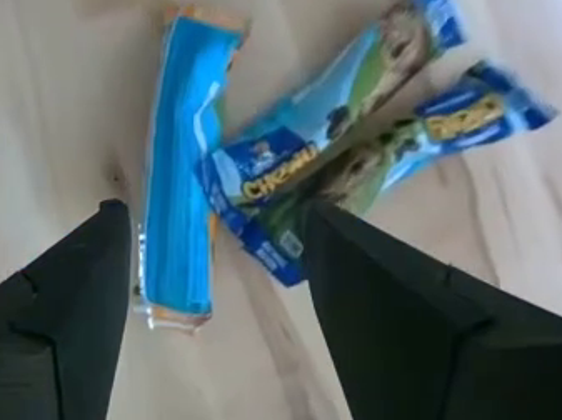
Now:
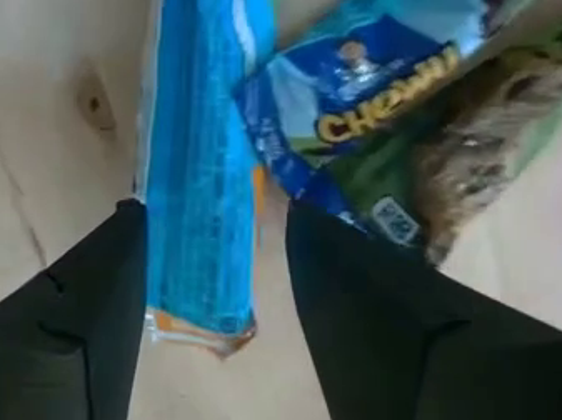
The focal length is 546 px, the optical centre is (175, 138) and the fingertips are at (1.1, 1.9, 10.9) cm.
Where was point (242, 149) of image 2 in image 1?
[201, 200]
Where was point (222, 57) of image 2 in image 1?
[188, 148]
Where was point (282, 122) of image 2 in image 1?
[223, 186]
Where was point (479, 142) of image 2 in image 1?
[334, 197]
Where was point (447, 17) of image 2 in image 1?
[311, 128]
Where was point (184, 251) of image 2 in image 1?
[168, 263]
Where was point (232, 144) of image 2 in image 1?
[194, 196]
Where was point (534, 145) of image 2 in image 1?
[367, 199]
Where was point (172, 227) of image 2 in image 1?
[161, 249]
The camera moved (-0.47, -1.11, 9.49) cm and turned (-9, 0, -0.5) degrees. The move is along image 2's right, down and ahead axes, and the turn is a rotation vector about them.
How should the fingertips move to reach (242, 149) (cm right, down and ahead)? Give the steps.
In image 1: (201, 200)
Lens distortion: small
Without the rotation = (201, 200) rotated by (9, 0, 0.5) degrees = (201, 114)
Shift in x = 201 − 242 = -41 px
Pixels from centre = 201 − 175 = 26 px
Depth = (focal length × move right − pixels from centre × move ahead) ÷ shift = (546 × (-0.47) − 26 × 9.49) ÷ (-41) = (-256.62 − 246.74) ÷ (-41) = -503.36 ÷ (-41) = 12.3 cm
Right of the camera = (x − centre x) × depth ÷ focal length = (242 − 175) × 12.3 ÷ 546 = 1.5 cm
Down from the camera = (y − centre y) × depth ÷ focal length = (149 − 138) × 12.3 ÷ 546 = 0.2 cm
From the fingertips = (right, down, depth) − fingertips = (1.5, 0.2, 12.3) − (1.1, 1.9, 10.9) = (0.4, -1.7, 1.4) cm
If I closed now, would that point be between the fingertips? no
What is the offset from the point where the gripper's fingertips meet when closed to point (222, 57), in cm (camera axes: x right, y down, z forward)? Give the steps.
In image 1: (188, 148)
Lens distortion: small
Without the rotation = (188, 148) rotated by (9, 0, 0.5) degrees = (188, 62)
Shift in x = 188 − 222 = -34 px
Pixels from centre = 188 − 175 = 13 px
Depth = (focal length × move right − pixels from centre × move ahead) ÷ shift = (546 × (-0.47) − 13 × 9.49) ÷ (-34) = (-256.62 − 123.37) ÷ (-34) = -379.99 ÷ (-34) = 11.2 cm
Right of the camera = (x − centre x) × depth ÷ focal length = (222 − 175) × 11.2 ÷ 546 = 1.0 cm
Down from the camera = (y − centre y) × depth ÷ focal length = (57 − 138) × 11.2 ÷ 546 = -1.7 cm
From the fingertips = (right, down, depth) − fingertips = (1.0, -1.7, 11.2) − (1.1, 1.9, 10.9) = (-0.1, -3.6, 0.3) cm
If I closed now, would that point be between the fingertips? no
